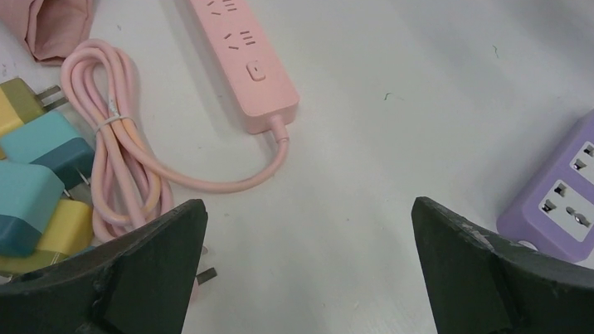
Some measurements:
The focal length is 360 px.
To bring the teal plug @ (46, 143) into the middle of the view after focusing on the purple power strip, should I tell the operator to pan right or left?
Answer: Left
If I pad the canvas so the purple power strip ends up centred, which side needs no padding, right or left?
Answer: Left
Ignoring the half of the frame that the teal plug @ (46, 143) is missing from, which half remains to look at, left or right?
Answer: Left
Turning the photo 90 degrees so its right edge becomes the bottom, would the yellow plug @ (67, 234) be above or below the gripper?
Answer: Above
